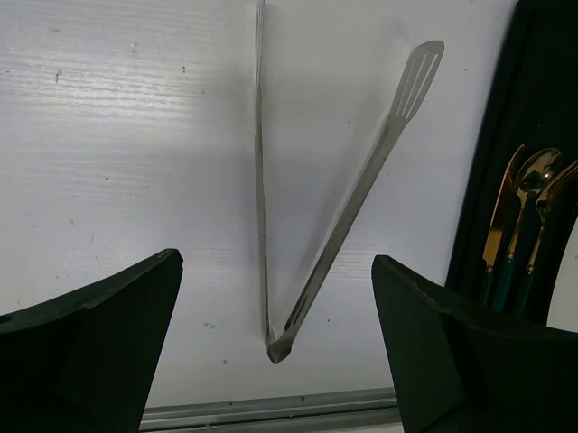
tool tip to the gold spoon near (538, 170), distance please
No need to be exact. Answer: 11 in
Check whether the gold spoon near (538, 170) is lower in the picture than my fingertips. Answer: no
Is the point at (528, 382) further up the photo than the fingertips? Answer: no
